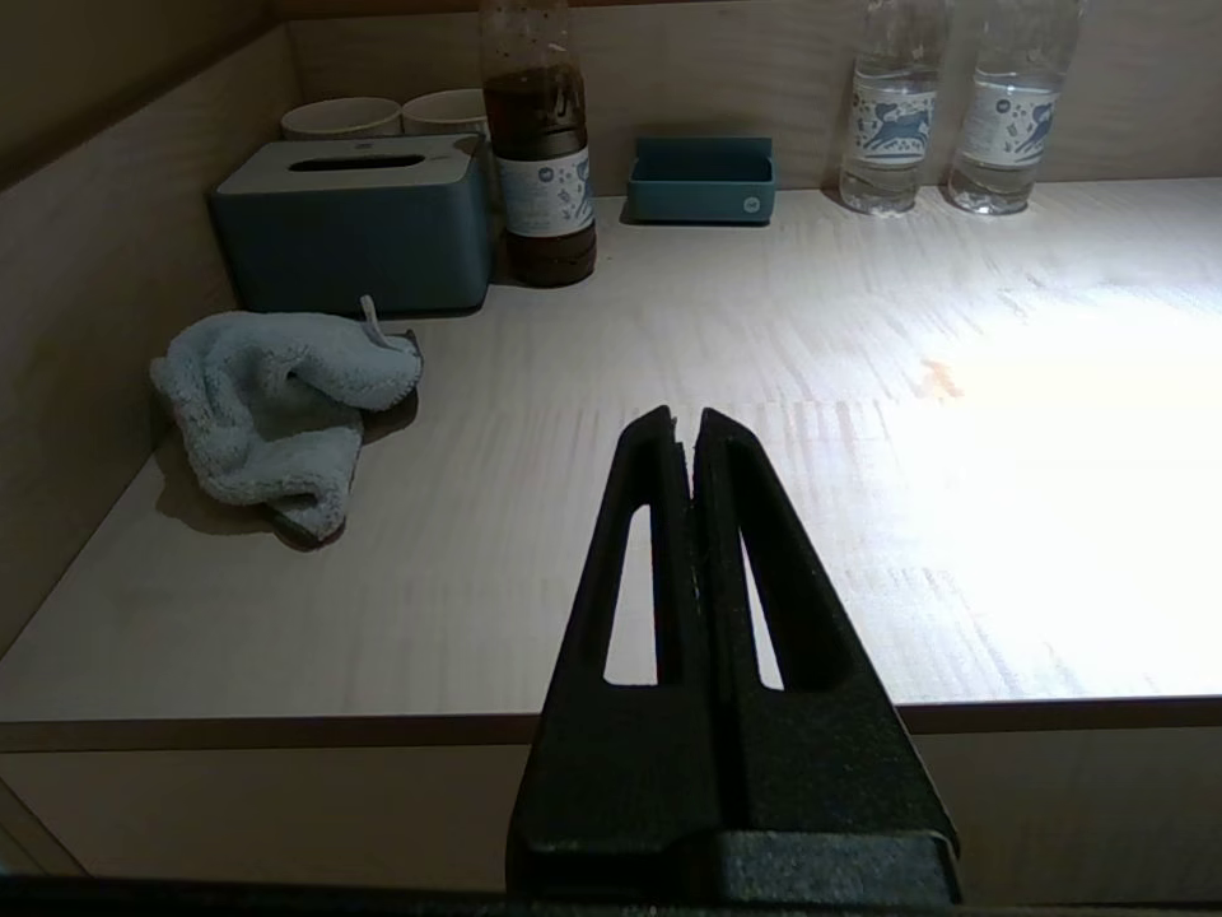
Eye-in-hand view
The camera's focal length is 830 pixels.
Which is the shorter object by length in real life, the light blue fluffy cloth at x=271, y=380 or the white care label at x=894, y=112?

The white care label

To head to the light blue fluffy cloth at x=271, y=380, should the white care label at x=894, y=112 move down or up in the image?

Down

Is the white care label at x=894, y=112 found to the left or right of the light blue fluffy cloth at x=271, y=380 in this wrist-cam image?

Right

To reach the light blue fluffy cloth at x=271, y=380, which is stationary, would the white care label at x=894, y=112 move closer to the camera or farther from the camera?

Closer

